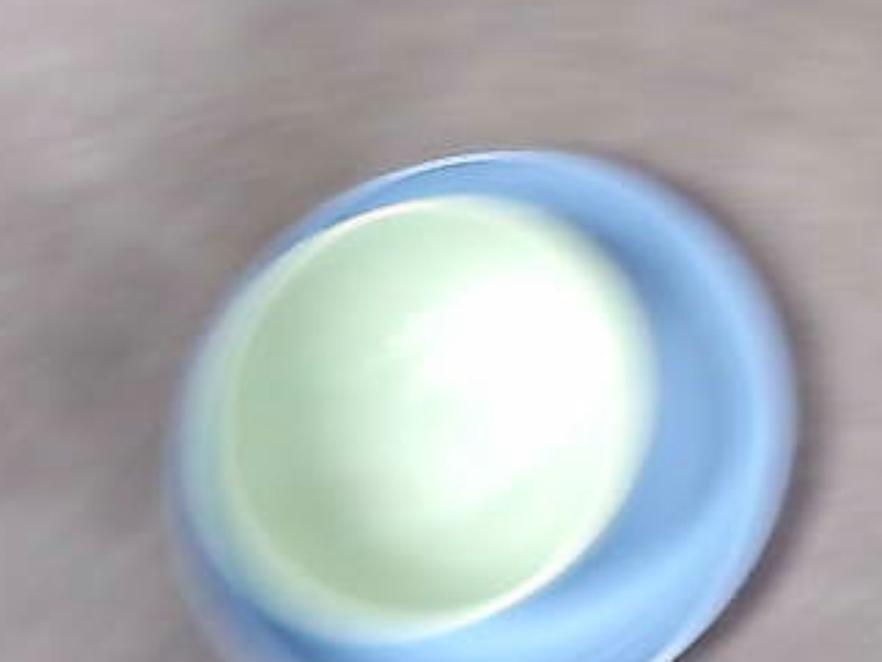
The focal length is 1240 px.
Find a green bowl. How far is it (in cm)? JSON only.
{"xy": [430, 391], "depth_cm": 41.7}
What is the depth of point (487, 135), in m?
0.457
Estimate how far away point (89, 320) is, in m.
0.468
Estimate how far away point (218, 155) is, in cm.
47.9
